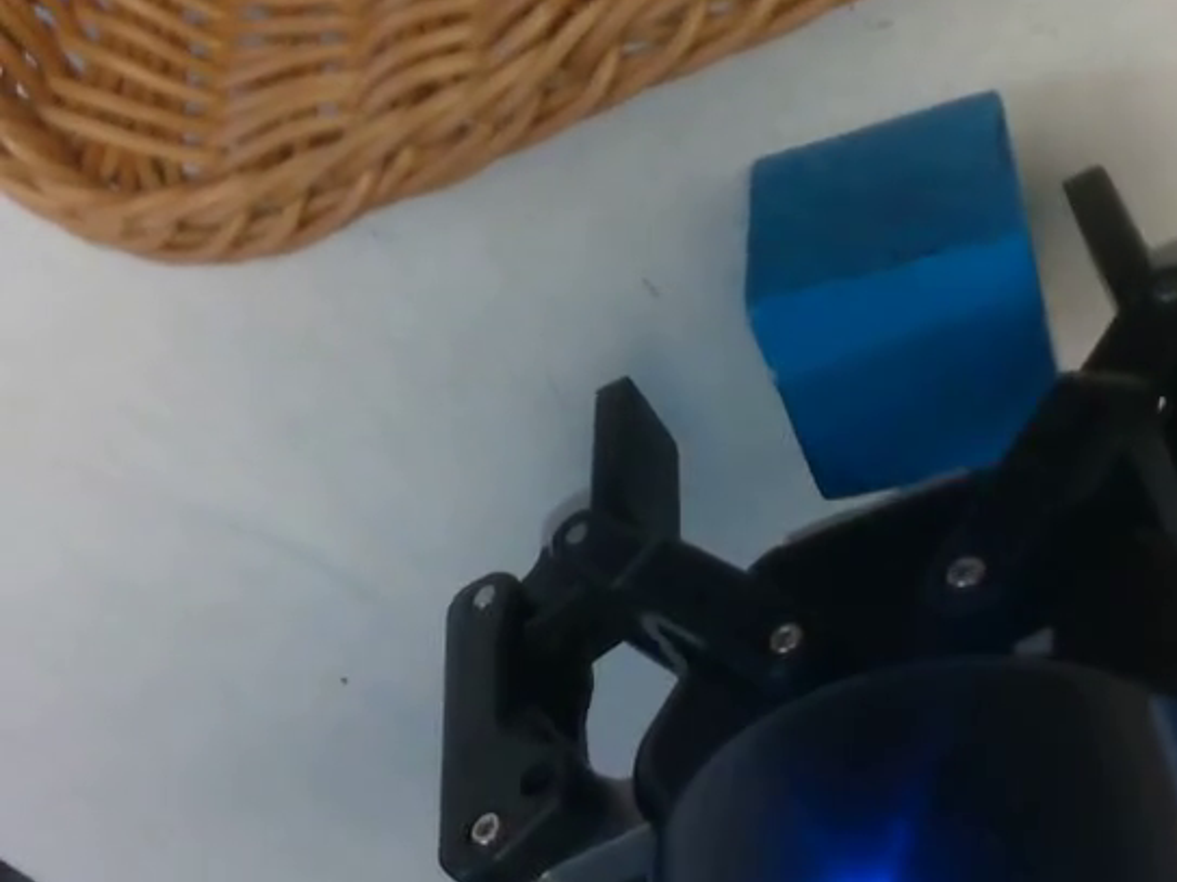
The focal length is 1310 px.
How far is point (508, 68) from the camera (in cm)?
18.8
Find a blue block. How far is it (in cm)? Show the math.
Position in the image: (894, 282)
Edges: (755, 332), (1034, 269)
Apparent span = √((1034 - 755)² + (332 - 269)²) = 286 px
True span ≈ 4.6 cm
Distance = focal length · true span / apparent span = 1310 · 4.6 / 286 = 21.1 cm
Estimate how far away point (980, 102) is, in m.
0.245
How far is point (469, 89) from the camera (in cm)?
19.2
